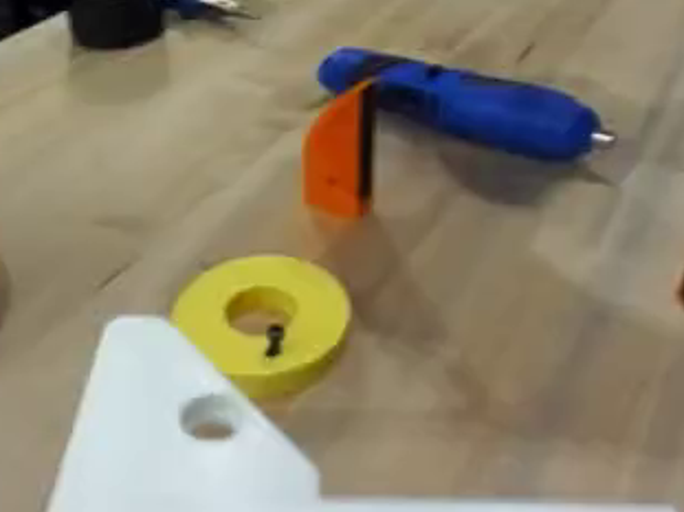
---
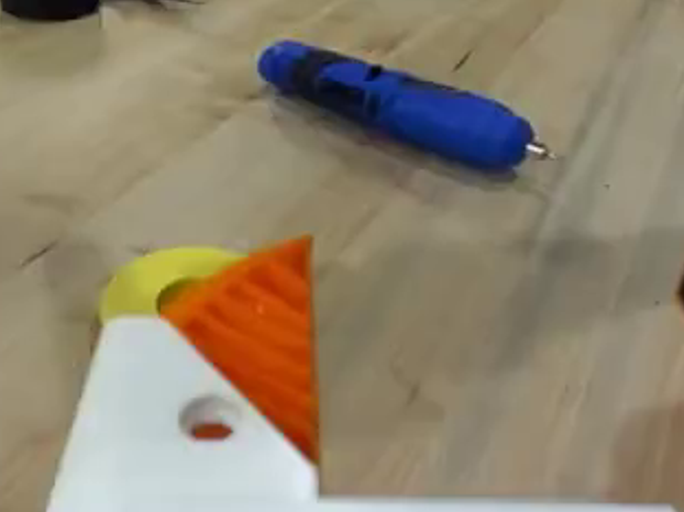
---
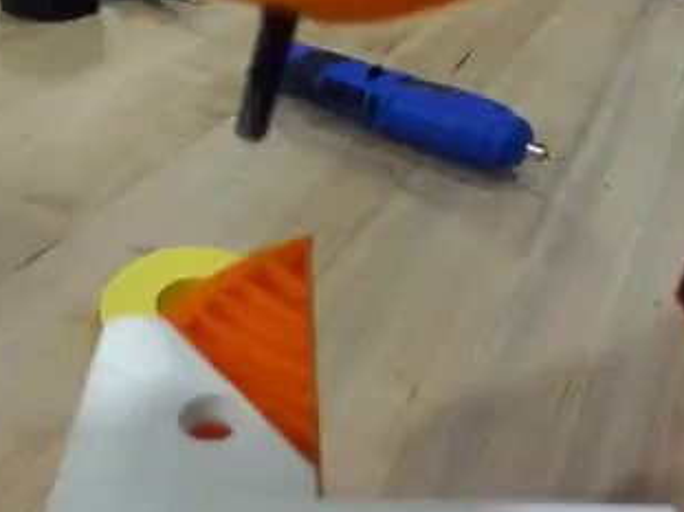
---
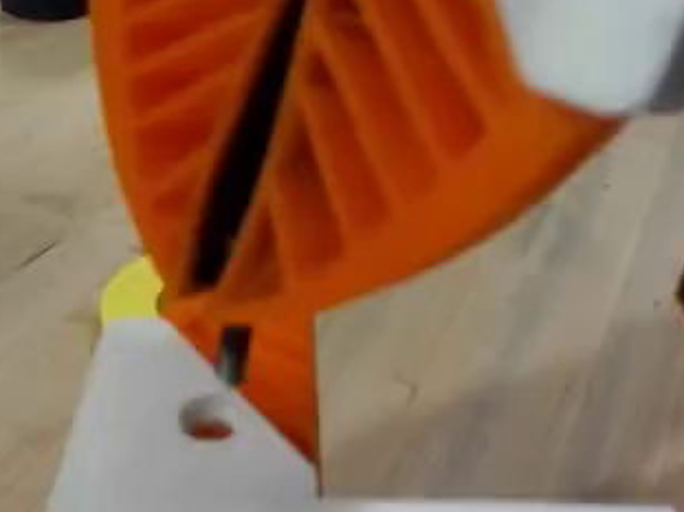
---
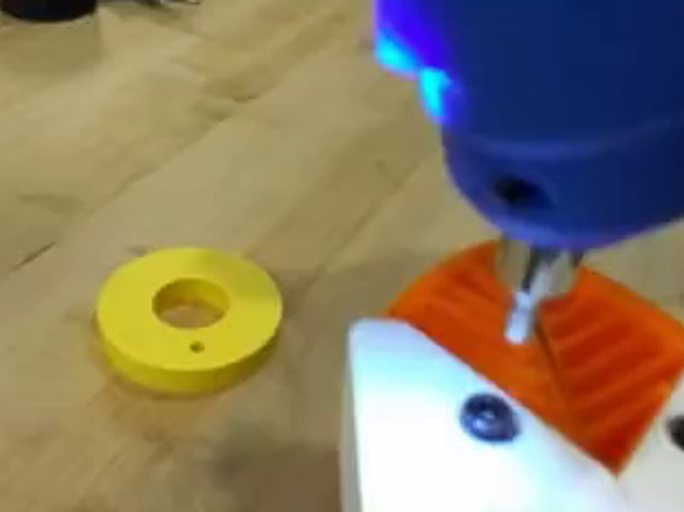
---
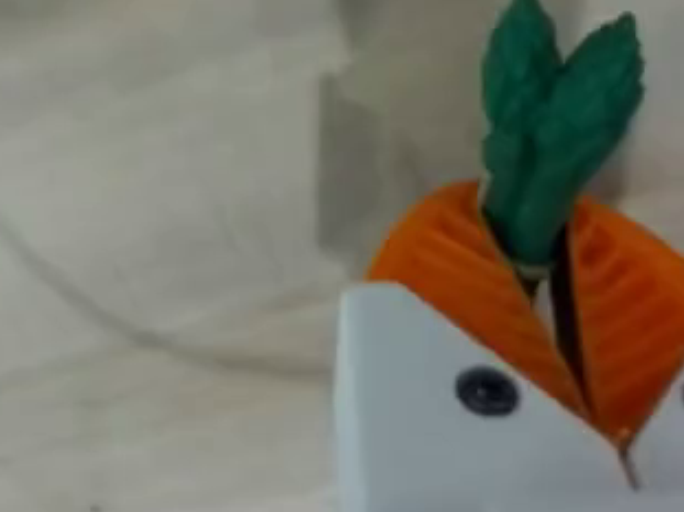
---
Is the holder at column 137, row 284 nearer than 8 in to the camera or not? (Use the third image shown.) no
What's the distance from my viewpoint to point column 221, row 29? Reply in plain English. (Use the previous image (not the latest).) It's roughly 27.0 in from the lens.
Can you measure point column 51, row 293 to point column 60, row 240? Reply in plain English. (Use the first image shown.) The distance is about 1.9 in.
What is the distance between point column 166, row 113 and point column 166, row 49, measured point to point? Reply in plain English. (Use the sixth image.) I'd say 0.9 in.
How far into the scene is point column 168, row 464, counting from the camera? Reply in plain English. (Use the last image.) 13.2 in from the camera.
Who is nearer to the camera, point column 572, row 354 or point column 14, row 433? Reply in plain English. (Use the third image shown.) Point column 14, row 433 is closer to the camera.
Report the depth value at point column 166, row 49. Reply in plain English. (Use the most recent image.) 11.1 in or so.
